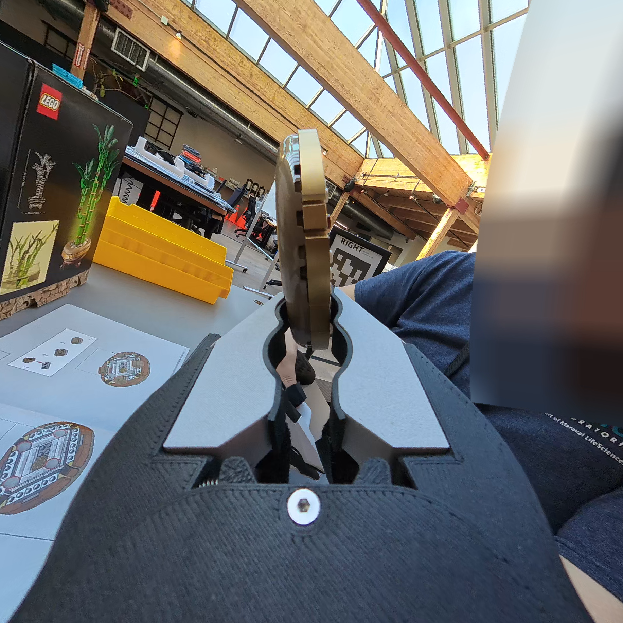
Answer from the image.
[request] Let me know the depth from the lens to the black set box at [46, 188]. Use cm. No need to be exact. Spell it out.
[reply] twenty-nine centimetres
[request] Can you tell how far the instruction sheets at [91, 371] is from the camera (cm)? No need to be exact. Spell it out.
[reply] thirty-one centimetres
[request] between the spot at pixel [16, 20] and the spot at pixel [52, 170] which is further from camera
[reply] the spot at pixel [16, 20]
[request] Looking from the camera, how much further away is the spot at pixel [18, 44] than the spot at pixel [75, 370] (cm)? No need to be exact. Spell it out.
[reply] four hundred seventy-eight centimetres
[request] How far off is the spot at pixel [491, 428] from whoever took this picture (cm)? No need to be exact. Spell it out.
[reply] seven centimetres
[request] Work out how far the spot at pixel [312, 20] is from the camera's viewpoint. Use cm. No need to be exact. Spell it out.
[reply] three hundred fifty-eight centimetres
